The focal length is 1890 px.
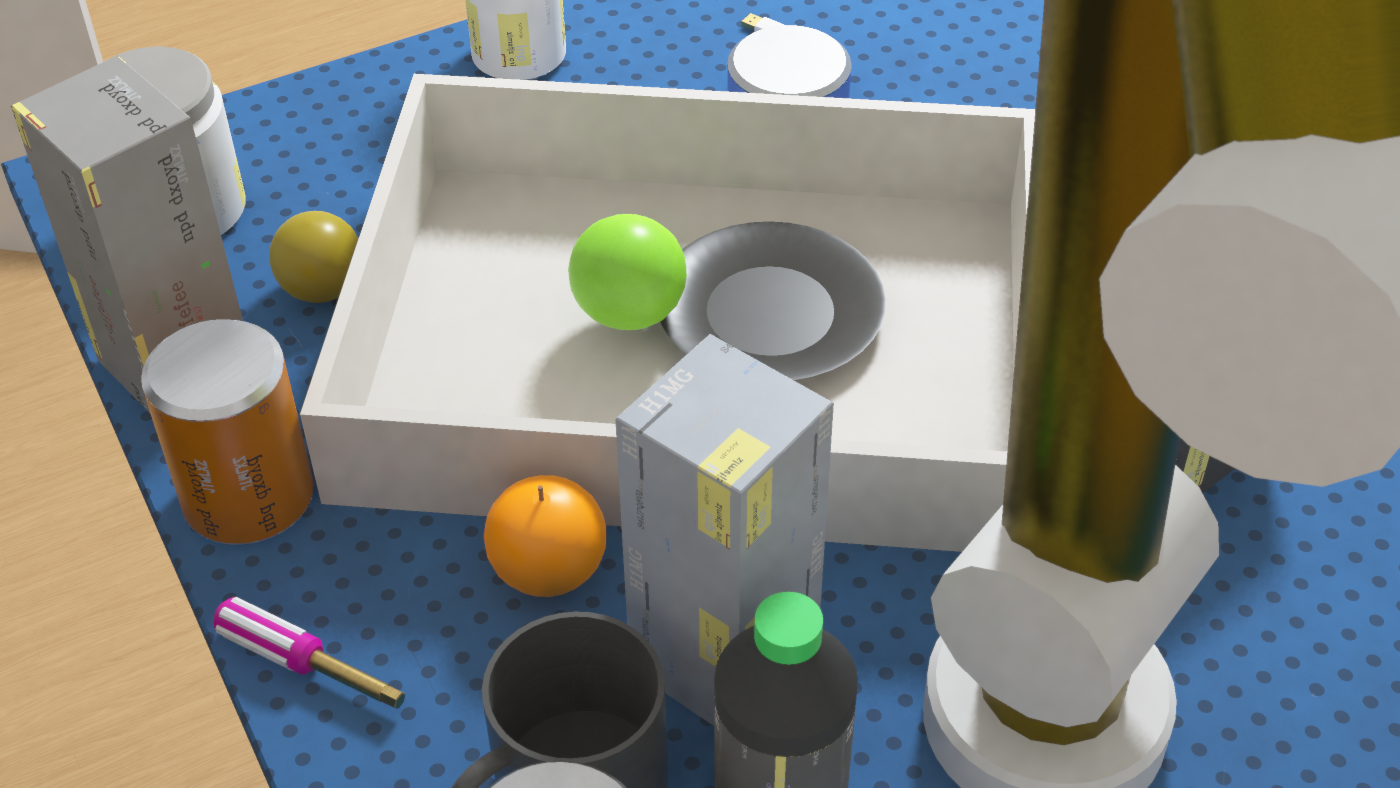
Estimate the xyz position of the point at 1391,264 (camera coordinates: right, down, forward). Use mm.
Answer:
(176, -33, 482)

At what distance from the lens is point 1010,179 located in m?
1.222

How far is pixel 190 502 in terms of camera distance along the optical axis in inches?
40.52

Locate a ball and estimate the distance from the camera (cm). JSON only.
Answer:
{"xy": [312, 255], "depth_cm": 114.2}

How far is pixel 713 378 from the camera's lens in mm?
864

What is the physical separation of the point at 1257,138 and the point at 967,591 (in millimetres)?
373

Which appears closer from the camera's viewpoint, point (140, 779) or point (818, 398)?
point (818, 398)

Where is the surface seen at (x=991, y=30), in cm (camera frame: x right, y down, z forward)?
(21.2, -26.4, 137.3)

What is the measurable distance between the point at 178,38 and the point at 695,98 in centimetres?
187.3

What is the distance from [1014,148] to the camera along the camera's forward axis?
1.203 meters

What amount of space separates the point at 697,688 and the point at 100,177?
0.406m

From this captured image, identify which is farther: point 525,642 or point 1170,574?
point 525,642

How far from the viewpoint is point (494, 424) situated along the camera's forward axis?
3.313 feet

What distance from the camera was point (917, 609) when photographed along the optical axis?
1.017 metres

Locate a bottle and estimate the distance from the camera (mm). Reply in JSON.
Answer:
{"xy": [784, 701], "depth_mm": 838}

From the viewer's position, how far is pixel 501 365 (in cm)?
114.0

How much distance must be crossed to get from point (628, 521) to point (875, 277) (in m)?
0.335

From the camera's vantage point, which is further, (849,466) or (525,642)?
(849,466)

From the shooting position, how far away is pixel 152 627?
211.1 centimetres
